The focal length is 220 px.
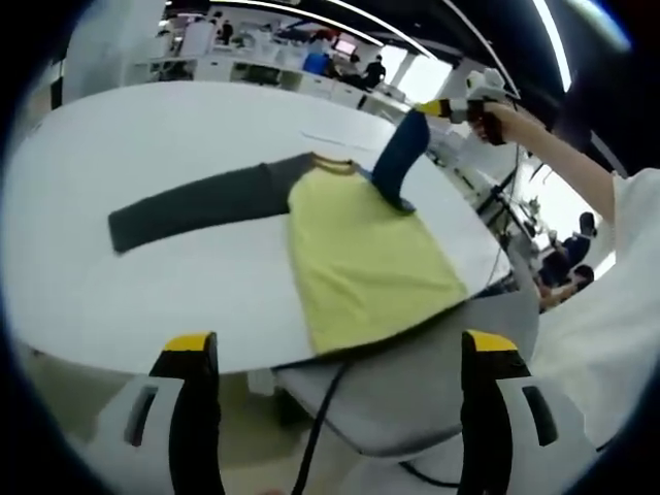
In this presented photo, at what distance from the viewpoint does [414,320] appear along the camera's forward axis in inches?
12.72

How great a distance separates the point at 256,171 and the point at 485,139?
18.10 inches

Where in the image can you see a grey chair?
[413,387]

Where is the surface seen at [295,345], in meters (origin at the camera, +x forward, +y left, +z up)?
(0.231, 0.051, -0.119)

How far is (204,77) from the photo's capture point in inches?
55.66

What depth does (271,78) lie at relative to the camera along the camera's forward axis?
246.5cm

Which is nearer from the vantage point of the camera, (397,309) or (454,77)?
(397,309)

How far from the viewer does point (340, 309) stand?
284 mm

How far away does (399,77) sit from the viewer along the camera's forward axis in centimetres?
491.9

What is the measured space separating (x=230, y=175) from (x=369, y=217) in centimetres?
29.0

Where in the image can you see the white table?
(155, 124)

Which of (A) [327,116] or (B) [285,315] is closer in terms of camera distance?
(B) [285,315]

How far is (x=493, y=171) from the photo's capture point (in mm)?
3756

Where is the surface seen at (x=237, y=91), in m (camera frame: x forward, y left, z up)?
(0.713, 0.444, 0.663)

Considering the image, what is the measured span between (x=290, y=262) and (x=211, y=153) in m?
0.31

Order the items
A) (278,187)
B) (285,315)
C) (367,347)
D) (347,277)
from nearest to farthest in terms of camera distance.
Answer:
(285,315)
(367,347)
(347,277)
(278,187)

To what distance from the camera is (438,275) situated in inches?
16.65

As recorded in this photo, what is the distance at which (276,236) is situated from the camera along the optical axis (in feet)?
1.06

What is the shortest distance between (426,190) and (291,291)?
24.60 inches
